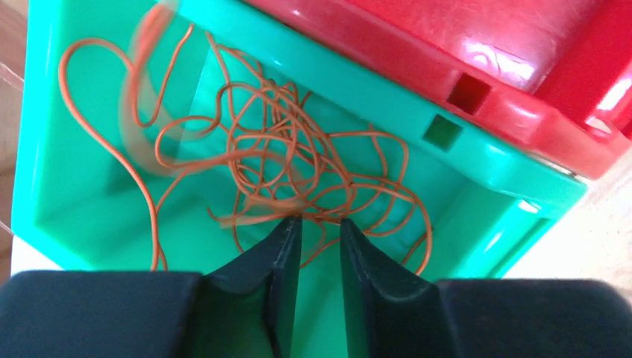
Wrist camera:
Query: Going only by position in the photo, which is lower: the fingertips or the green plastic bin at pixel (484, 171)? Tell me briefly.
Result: The fingertips are lower in the photo.
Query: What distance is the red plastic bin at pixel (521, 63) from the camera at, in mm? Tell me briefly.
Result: Around 126 millimeters.
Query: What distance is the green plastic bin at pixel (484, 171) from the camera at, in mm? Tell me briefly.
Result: Around 72 millimeters.
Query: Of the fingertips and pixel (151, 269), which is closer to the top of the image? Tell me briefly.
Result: The fingertips are nearer the top of the image than pixel (151, 269).
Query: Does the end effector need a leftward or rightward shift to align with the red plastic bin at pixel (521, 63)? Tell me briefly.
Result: Looks like right.
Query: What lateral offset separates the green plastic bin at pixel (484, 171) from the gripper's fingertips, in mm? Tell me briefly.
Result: Close to 38 millimeters to the right.
